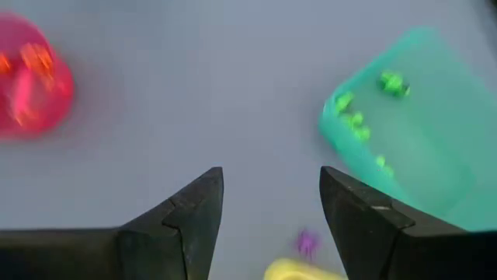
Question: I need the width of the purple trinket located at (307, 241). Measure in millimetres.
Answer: 23 mm, roughly.

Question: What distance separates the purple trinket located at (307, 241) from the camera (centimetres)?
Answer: Close to 25.8 cm.

